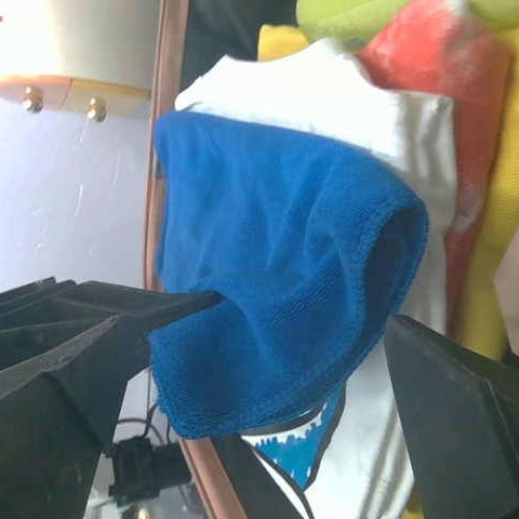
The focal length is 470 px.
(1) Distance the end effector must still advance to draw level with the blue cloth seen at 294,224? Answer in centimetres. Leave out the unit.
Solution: 6.3
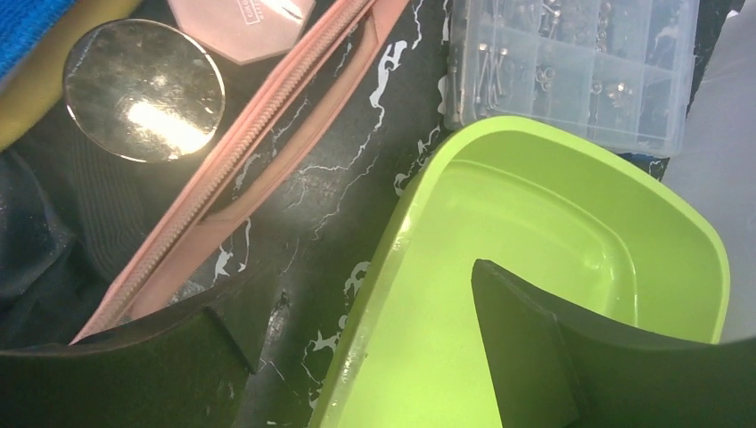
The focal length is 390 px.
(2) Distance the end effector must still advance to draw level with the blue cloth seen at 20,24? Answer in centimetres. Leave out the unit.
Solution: 4.2
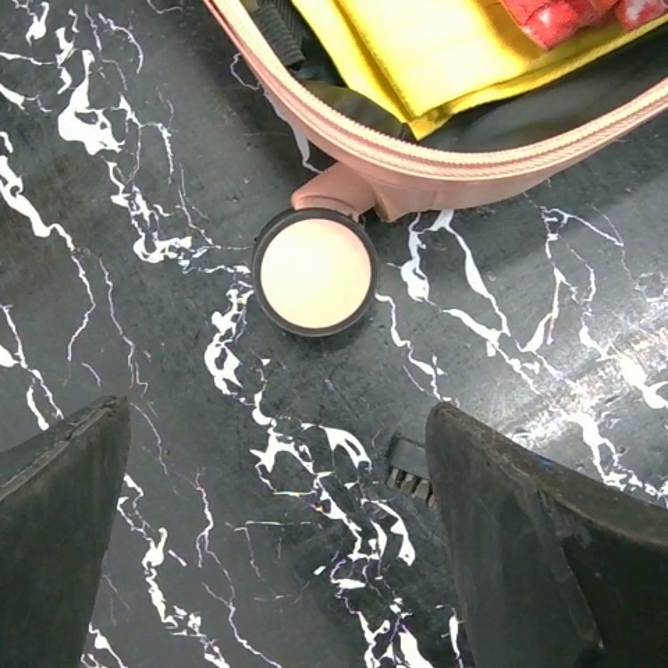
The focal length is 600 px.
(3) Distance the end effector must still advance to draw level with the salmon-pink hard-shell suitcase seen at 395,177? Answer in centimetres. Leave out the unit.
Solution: 8.5
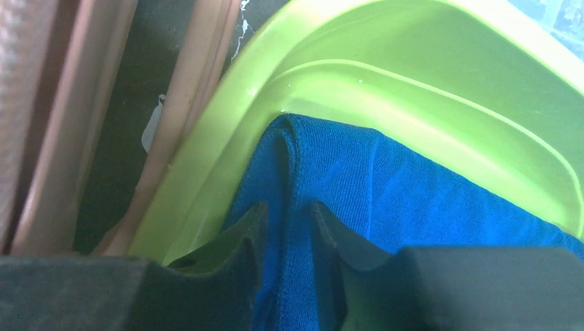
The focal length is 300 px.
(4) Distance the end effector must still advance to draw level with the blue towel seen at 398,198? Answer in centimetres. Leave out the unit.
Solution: 1.7
